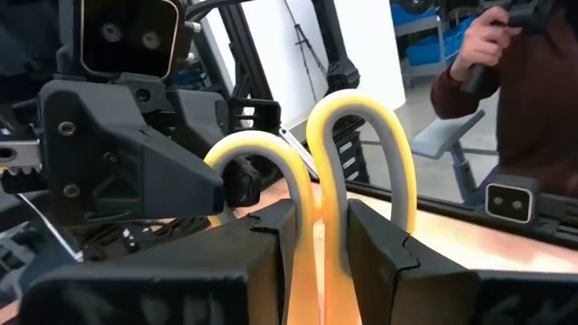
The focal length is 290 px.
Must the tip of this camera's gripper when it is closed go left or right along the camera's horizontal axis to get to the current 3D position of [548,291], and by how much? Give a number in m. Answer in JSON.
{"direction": "right", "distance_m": 0.021}

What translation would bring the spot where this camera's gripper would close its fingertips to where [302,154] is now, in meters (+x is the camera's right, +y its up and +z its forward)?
(0.013, 0.041, 0.502)

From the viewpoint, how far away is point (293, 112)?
137.23 inches

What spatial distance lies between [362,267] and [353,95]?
0.05m

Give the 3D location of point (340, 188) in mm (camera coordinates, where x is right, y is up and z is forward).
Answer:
(16, -8, 97)

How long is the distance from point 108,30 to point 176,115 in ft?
0.17

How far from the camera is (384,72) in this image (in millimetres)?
2905

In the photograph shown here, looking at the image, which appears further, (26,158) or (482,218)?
(482,218)

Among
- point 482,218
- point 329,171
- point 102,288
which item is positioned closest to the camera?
point 102,288

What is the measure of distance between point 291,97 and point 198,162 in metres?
3.44

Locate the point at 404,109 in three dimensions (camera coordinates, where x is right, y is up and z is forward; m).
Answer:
(1.137, 0.566, 2.957)

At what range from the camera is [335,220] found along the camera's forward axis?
9.3 cm

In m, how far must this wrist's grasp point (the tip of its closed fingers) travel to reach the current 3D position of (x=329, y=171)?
0.02

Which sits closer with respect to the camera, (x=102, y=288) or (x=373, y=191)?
(x=102, y=288)

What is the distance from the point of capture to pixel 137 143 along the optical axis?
10.9cm

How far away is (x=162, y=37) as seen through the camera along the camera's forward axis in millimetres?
158

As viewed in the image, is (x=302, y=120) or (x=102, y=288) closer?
(x=102, y=288)

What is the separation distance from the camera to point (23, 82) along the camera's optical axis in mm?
171

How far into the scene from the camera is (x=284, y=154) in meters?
0.10

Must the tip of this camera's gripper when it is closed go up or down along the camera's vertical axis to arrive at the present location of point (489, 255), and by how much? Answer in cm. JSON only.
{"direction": "down", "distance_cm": 8.0}

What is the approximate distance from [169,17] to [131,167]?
90 mm

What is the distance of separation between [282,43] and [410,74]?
1.44 m

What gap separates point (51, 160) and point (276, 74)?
11.038ft

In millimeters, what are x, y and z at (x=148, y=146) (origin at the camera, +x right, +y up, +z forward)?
(-52, 7, 107)

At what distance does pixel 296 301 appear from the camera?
98 millimetres

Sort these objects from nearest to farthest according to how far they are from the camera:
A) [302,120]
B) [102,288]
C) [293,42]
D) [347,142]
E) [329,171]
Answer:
[102,288], [329,171], [347,142], [293,42], [302,120]

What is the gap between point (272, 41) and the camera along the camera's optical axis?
319.7 cm
